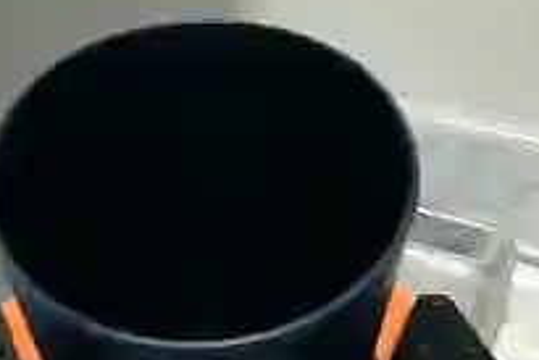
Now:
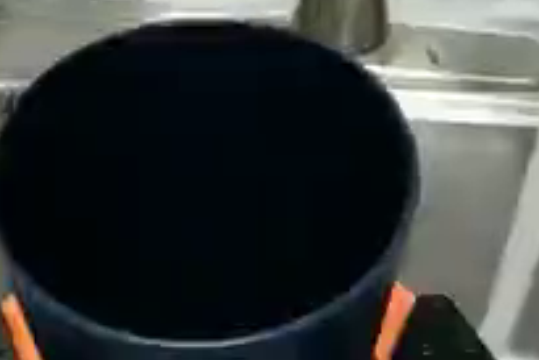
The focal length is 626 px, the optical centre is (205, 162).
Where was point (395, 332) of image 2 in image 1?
on the gripper
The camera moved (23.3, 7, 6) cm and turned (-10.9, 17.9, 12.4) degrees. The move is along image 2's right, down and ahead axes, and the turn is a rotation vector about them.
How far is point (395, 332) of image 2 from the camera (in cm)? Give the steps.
Same point in image 1: it moves with the camera, so can't triangulate
Depth ≈ 13.5 cm
